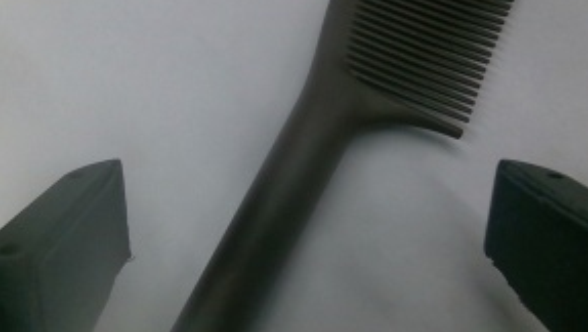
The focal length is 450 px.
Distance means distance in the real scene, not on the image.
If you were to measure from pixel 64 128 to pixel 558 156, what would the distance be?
0.158m

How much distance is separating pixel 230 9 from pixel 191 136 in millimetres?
47

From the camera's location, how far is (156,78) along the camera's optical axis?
154 mm

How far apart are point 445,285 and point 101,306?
8.6cm

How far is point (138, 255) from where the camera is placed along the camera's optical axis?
5.60 inches

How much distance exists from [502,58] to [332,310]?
0.287ft

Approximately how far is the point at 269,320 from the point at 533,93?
0.099 metres

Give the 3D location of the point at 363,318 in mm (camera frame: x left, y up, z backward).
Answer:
(-19, -42, -125)

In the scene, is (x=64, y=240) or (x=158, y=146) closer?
(x=64, y=240)

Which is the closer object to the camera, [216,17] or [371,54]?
[371,54]

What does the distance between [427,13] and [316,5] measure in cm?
3.6

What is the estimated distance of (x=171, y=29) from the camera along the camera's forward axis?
15.7cm

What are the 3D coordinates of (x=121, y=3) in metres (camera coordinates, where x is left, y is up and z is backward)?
(0.066, 0.062, -0.164)

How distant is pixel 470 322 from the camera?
11.9 centimetres

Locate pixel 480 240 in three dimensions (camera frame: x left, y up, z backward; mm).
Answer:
(-50, -20, -123)

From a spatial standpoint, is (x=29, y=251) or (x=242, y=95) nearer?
(x=29, y=251)

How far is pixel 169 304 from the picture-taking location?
0.138 m

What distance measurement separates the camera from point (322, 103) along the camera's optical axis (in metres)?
0.128

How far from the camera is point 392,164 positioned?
0.132 m

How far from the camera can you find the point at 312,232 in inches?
5.21

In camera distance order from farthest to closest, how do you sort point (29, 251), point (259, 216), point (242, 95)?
point (242, 95), point (259, 216), point (29, 251)

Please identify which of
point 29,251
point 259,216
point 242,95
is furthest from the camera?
point 242,95

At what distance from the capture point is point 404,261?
12.6cm
